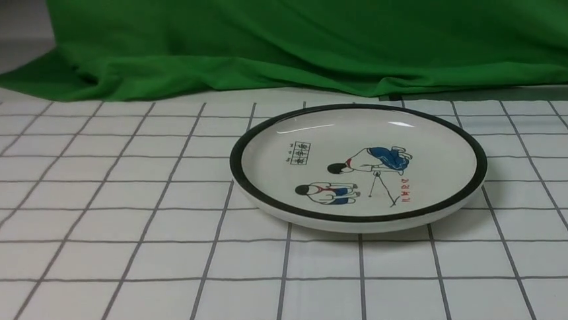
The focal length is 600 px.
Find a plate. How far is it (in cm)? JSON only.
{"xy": [347, 167], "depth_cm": 46.0}
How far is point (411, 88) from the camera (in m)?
0.592
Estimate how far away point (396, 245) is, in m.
0.388
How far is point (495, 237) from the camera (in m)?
0.398
